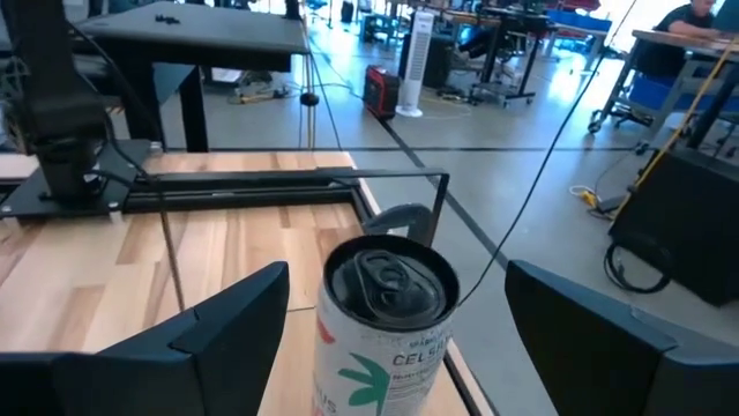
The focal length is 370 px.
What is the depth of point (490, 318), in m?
1.56
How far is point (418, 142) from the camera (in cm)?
314.8
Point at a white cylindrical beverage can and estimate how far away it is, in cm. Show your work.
Location: (388, 292)
Edges: (317, 323), (451, 330)
Span in pixels = √((451 − 317)² + (330 − 323)²) = 134 px
Real span ≈ 5.3 cm
Depth = focal length × real span / span in pixels = 370 × 5.3 / 134 = 14.6 cm
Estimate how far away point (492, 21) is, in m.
4.09
